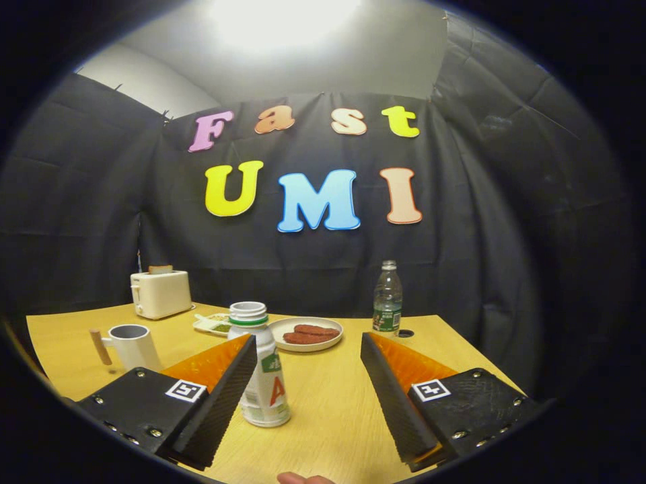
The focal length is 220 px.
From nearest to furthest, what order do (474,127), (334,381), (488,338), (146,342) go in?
(146,342) → (334,381) → (488,338) → (474,127)

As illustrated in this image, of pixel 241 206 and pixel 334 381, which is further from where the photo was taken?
pixel 241 206

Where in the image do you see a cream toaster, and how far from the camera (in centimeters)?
[161, 293], 60.5 centimeters

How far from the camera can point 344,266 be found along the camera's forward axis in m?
0.90

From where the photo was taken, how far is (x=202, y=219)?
3.367 feet

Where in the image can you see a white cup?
(134, 347)

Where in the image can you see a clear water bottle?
(387, 298)

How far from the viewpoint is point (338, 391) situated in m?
0.26

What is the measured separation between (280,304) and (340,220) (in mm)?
490

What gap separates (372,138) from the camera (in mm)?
954

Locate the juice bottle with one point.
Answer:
(262, 366)

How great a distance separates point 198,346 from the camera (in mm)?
409

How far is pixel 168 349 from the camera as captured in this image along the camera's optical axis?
0.36 meters

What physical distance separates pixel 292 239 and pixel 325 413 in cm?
79.7

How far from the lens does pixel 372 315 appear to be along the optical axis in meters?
0.85

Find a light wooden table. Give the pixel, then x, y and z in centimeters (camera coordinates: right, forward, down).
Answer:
[334,402], at (2.0, 23.1, 26.0)

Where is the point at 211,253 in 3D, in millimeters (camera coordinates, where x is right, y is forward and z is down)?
(-549, 992, 63)

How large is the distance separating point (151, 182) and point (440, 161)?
174.9 centimetres

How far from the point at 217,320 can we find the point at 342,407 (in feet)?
1.67

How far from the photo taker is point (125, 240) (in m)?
1.00

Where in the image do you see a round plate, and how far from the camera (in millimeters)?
(306, 334), 499 millimeters

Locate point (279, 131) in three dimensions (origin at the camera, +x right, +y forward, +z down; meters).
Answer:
(-0.223, 1.027, -0.683)

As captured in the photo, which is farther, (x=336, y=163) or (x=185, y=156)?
(x=185, y=156)
